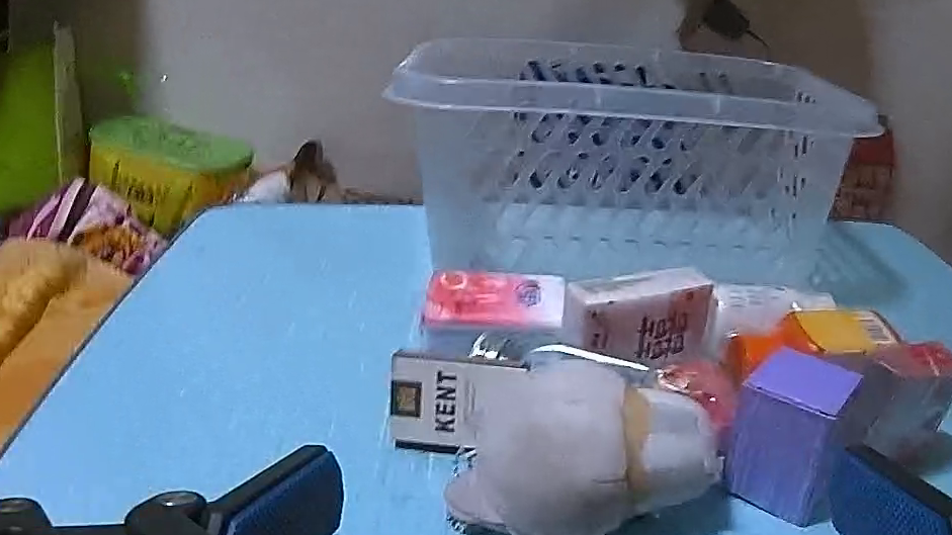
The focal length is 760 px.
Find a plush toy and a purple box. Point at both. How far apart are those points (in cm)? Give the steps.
Plush toy: pixel (582, 450), depth ≈ 24.1 cm
Purple box: pixel (789, 405), depth ≈ 26.2 cm
Difference in the image plane ≈ 7.5 cm
Depth difference = 26.2 - 24.1 = 2.1 cm
Straight-line distance = √(difference in the image plane² + depth difference²) = √(7.5² + 2.1²) = 7.8 cm
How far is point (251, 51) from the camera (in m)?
1.108
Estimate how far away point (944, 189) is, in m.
1.264
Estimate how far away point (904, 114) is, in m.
1.207
